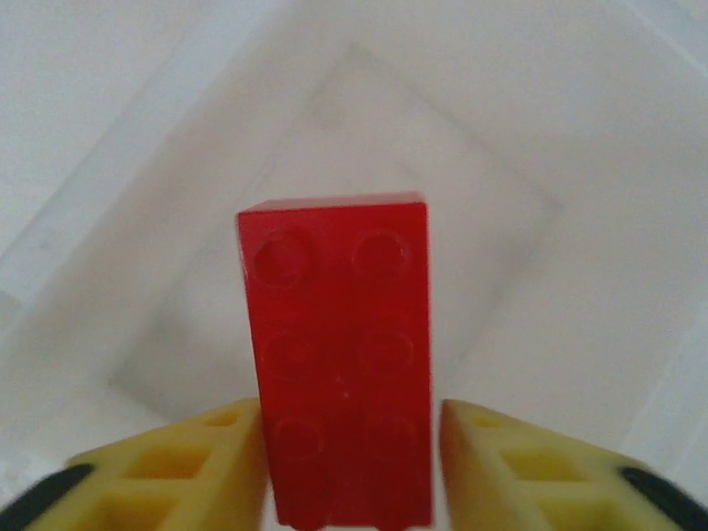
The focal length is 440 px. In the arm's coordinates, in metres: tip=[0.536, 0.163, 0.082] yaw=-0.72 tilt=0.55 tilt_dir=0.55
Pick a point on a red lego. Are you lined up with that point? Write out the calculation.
Red lego: pixel (336, 333)
Spot straight below the gripper: (358, 420)
Gap right in the image ≈ -0.006 m
Gap up in the image ≈ 0.021 m
Image right, in the arm's axes = (cos(yaw), sin(yaw)) = (cos(-0.72), sin(-0.72)) = (0.752, -0.659)
Image up, in the arm's axes = (-sin(yaw), cos(yaw)) = (0.659, 0.752)
Move = gap right × image right + gap up × image up = -0.006 × (0.752, -0.659) + 0.021 × (0.659, 0.752) = (0.009, 0.020) m
New position = tip + move = (0.536, 0.163) + (0.009, 0.020) = (0.545, 0.183) m
Length of the move = √(0.009² + 0.020²) = 0.022 m
Lined up (within 0.02 m)? 0.022 ≥ 0.02, so no
